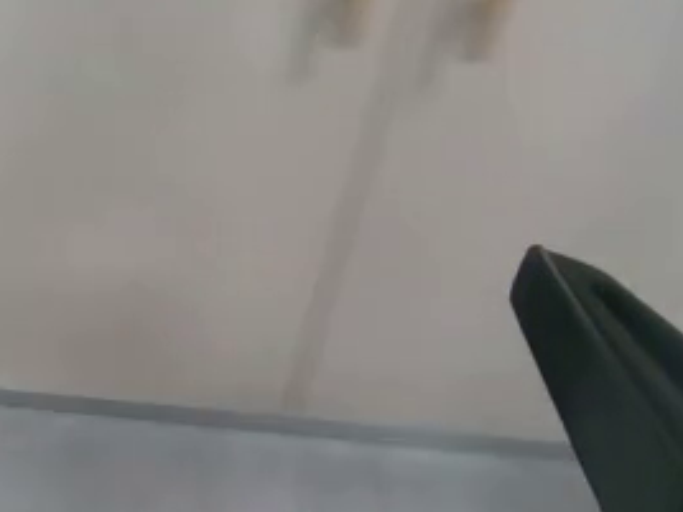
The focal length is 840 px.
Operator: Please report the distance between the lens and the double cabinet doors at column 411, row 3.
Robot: 546 millimeters
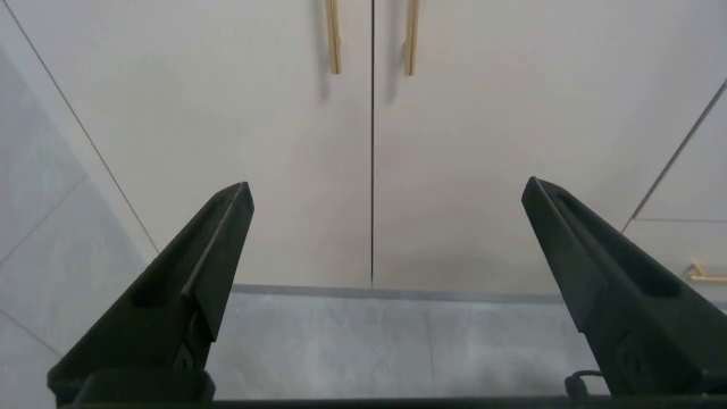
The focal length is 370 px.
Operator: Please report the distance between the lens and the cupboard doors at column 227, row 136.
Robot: 495 millimeters
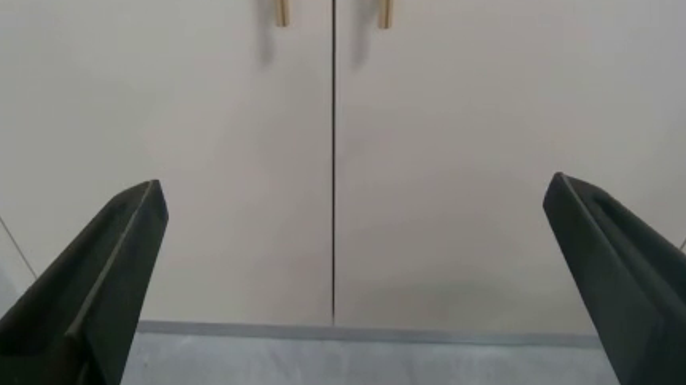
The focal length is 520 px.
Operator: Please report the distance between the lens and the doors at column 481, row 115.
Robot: 496 millimeters
